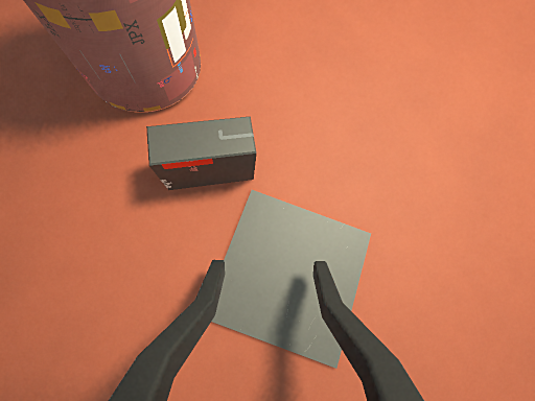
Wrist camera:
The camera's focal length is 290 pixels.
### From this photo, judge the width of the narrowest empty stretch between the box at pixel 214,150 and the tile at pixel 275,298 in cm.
0.7

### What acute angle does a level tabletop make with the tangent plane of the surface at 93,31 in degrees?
90

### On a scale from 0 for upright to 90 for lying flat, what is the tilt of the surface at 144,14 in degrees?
0

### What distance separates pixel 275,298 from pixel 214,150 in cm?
8.7

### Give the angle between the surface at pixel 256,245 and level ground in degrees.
0

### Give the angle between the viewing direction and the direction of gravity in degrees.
16

